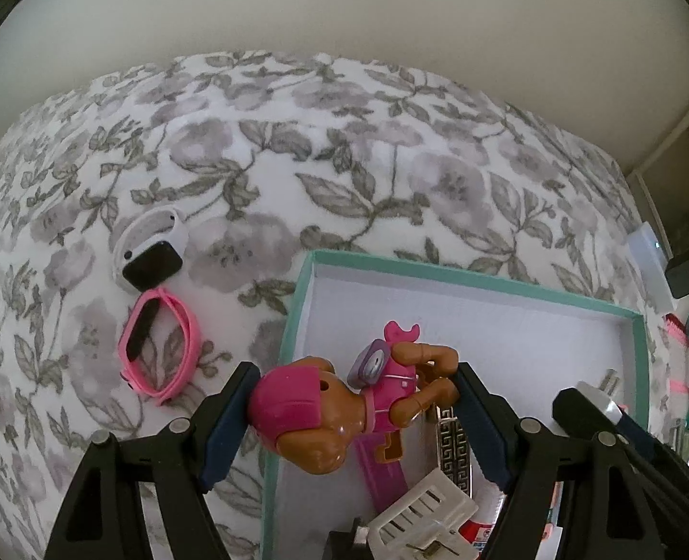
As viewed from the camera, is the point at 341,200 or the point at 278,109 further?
the point at 278,109

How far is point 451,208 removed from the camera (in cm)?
20.3

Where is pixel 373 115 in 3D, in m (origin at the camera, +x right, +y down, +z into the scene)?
(0.025, -0.148, 0.235)

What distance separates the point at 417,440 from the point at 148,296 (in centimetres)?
16.9

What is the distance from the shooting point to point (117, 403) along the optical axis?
0.130 metres

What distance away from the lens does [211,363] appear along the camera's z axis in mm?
149

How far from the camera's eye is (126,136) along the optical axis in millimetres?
212

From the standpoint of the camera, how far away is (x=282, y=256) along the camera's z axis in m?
0.176

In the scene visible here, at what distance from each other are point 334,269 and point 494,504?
164mm

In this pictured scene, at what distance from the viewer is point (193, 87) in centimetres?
24.3

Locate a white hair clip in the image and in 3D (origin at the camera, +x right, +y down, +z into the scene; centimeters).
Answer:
[423,516], at (3.3, 10.2, 9.4)

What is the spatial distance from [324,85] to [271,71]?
6.9 cm

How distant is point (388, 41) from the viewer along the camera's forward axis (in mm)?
281

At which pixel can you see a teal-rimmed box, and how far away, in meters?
(473, 279), 0.154 meters

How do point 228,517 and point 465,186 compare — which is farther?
point 465,186

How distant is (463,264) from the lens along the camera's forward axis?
186 mm

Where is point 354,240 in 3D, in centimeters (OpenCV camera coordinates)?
(0.6, -2.5, 18.4)

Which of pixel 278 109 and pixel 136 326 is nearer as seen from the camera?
pixel 136 326

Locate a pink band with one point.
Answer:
(159, 351)

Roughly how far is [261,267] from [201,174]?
9.7 cm

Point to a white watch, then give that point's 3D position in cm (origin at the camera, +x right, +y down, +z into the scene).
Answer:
(149, 250), at (-10.9, -1.7, 13.9)
